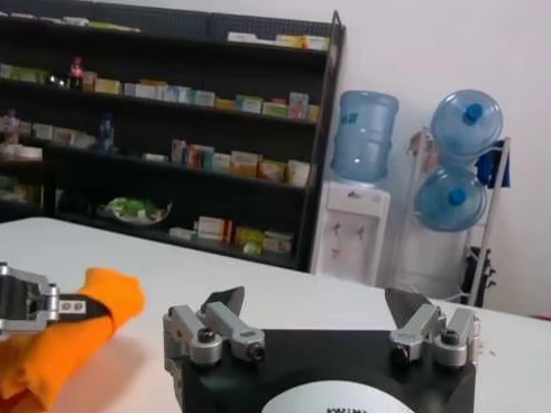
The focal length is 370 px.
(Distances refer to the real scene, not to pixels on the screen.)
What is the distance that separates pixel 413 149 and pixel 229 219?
108.2 cm

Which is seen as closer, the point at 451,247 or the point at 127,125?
the point at 451,247

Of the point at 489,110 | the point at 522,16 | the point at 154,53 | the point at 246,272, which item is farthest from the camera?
the point at 154,53

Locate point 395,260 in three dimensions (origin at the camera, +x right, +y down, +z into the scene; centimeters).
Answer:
(62.0, 28.0, 185.8)

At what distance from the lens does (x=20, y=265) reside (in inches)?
23.65

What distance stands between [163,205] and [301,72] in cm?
111.3

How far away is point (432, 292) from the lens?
6.355 feet

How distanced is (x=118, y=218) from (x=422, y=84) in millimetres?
1736

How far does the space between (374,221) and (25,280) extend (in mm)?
1484

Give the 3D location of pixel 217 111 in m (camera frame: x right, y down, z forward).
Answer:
(-0.292, -0.479, 1.879)

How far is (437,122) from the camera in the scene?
1509 millimetres

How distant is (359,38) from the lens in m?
1.86

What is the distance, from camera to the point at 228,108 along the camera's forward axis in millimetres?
1957

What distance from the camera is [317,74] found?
190.9cm

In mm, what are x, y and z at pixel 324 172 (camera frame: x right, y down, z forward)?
(264, -181, 1937)

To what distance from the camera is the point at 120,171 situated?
2280 millimetres

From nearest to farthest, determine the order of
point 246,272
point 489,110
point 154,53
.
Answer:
point 246,272
point 489,110
point 154,53

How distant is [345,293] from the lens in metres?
0.64

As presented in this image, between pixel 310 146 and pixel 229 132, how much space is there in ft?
1.54

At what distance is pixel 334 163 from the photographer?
1727mm

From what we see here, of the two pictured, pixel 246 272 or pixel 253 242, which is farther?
pixel 253 242

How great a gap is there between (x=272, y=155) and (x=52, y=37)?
1.46 meters

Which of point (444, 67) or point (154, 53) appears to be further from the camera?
point (154, 53)
